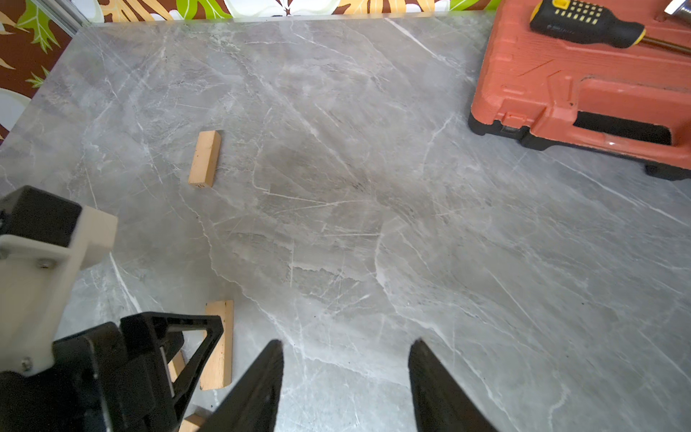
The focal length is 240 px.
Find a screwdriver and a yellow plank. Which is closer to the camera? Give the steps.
Screwdriver: at (574, 21), depth ≈ 23.4 cm
Yellow plank: at (202, 171), depth ≈ 31.2 cm
Compare the depths: 23.4 < 31.2
Answer: screwdriver
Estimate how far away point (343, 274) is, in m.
0.262
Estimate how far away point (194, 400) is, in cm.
24.1
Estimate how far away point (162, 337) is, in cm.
14.8
